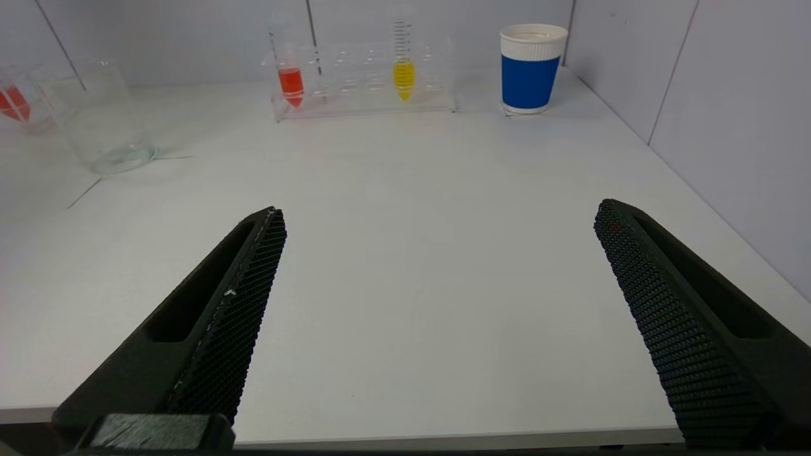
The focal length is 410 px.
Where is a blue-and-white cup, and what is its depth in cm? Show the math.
Position in the image: (533, 42)
Endpoints: (502, 69), (557, 69)
Size in pixels = 557 - 502 = 55 px
True size ~ 6.4 cm
Depth = focal length * true size / size in pixels = 410 * 6.4 / 55 = 47.7 cm
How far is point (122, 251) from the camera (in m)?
0.346
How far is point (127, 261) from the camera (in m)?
0.336
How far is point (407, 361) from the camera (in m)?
0.250
